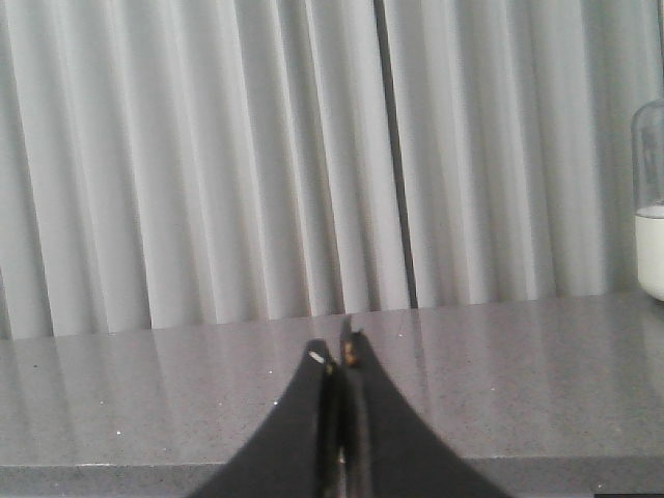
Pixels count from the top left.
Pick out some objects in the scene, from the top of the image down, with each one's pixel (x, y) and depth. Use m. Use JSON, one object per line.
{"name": "glass jar", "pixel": [647, 123], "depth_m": 0.901}
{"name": "white curtain", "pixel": [164, 163], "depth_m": 1.180}

